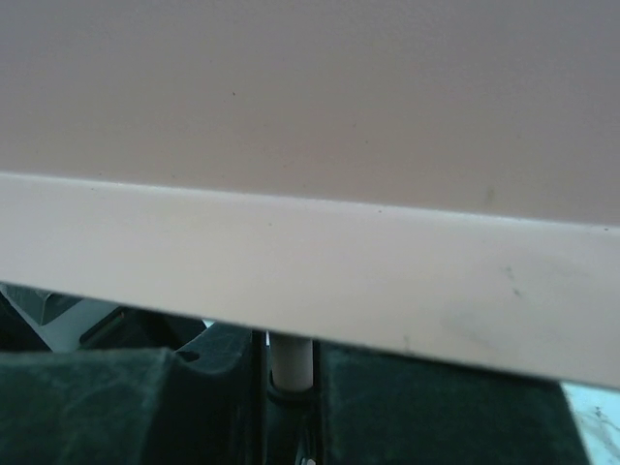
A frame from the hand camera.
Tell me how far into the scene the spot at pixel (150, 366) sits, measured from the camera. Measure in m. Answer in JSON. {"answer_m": 0.035}
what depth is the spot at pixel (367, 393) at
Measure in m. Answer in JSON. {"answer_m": 0.031}
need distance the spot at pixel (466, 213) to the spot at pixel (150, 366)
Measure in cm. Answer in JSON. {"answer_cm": 7.8}
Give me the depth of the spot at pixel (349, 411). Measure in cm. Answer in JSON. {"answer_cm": 3.1}
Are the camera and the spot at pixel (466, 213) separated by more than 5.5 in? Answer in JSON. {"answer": false}
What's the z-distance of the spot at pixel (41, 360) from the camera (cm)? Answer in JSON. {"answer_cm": 3.3}
